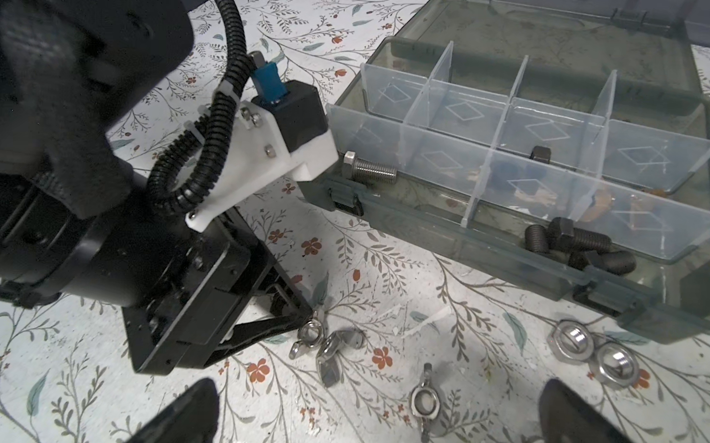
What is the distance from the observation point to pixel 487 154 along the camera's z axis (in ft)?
0.76

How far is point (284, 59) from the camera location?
442 mm

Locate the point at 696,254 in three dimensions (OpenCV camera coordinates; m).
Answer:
(0.228, 0.021, 0.198)

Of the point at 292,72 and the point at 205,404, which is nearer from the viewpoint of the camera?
the point at 205,404

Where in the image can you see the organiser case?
[484, 249]

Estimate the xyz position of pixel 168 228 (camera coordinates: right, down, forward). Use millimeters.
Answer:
(-86, 3, 158)

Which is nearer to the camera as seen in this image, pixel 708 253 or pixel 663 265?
pixel 708 253

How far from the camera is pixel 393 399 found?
0.21 meters

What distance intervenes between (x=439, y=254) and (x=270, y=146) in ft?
0.49

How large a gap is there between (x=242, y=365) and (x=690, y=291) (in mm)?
305

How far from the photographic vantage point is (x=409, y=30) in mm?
391

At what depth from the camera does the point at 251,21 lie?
50.7cm

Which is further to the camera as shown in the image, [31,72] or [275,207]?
[275,207]

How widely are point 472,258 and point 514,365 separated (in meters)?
0.07

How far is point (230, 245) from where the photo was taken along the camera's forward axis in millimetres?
149

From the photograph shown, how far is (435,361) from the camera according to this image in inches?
8.67

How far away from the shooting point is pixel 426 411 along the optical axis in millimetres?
204

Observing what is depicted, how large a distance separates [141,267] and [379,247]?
0.548ft
